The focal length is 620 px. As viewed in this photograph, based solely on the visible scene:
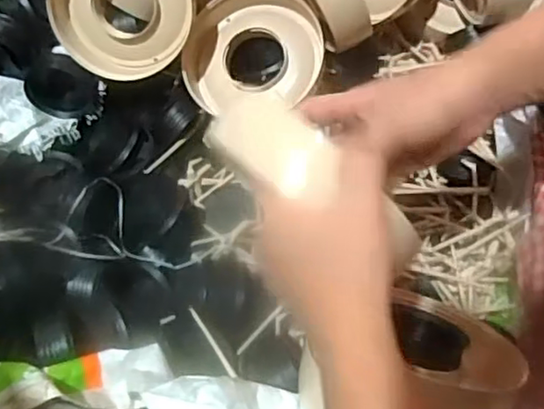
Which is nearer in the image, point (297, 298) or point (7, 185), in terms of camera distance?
point (297, 298)

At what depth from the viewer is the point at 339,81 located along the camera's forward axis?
698mm

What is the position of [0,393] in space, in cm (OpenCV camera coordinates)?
(-20.3, 14.0, 46.5)

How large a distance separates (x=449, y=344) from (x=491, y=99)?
0.18m

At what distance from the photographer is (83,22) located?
66.7 centimetres

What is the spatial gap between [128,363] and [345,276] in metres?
0.27

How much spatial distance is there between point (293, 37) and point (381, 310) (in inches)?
18.23

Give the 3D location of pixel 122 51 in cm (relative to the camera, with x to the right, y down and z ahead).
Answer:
(-17.0, -17.4, 68.4)

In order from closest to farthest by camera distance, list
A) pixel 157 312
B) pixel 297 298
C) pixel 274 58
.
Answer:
pixel 297 298 < pixel 157 312 < pixel 274 58

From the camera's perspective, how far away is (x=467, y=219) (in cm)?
64.4

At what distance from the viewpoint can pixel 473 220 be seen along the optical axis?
0.64m

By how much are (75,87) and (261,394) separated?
416mm

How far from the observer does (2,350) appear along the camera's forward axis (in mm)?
581

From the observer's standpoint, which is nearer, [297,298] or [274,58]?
[297,298]

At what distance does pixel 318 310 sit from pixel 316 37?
467 millimetres

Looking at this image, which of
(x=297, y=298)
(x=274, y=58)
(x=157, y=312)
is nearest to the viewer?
(x=297, y=298)

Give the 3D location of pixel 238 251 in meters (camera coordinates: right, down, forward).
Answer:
(-0.035, 0.047, 0.637)

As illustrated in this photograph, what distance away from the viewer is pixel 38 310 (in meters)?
0.60

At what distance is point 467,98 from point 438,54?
407mm

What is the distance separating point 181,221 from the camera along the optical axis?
2.160 ft

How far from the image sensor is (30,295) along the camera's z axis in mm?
601

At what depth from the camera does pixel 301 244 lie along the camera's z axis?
318 millimetres

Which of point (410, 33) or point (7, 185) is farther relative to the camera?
point (410, 33)
